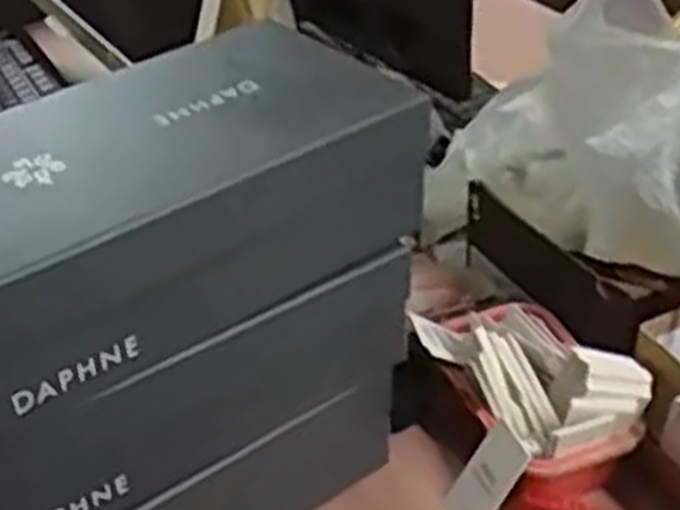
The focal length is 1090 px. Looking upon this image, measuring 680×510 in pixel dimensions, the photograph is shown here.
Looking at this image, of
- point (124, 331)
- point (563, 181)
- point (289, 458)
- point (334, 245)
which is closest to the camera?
point (124, 331)

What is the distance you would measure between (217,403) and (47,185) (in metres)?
0.162

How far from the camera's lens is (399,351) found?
72.7 cm

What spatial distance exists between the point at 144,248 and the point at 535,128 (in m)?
0.479

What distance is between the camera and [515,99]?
0.959 m

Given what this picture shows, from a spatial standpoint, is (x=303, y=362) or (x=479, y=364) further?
(x=479, y=364)

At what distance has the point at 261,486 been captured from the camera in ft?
2.305

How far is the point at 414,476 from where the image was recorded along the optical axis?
2.640ft

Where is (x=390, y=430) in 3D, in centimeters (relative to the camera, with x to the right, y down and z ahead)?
(3.6, 12.4, 77.2)

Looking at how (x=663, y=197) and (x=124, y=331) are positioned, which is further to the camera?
(x=663, y=197)

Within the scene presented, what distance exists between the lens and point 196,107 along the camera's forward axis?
63.4cm

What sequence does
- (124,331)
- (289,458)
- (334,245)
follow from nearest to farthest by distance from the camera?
(124,331) < (334,245) < (289,458)

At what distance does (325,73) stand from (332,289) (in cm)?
12.9

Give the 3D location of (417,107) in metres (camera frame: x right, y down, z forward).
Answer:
(0.044, -0.085, 0.637)

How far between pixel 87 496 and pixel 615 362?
0.346 metres

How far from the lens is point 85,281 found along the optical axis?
0.529m

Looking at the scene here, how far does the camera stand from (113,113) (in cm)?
61.1

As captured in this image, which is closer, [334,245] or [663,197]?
[334,245]

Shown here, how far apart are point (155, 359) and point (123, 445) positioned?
57 millimetres

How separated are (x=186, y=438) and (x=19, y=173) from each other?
0.606ft

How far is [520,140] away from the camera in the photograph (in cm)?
90.9

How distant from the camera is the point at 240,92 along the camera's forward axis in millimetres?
644

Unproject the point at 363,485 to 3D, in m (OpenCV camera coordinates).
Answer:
(0.017, 0.164, 0.775)
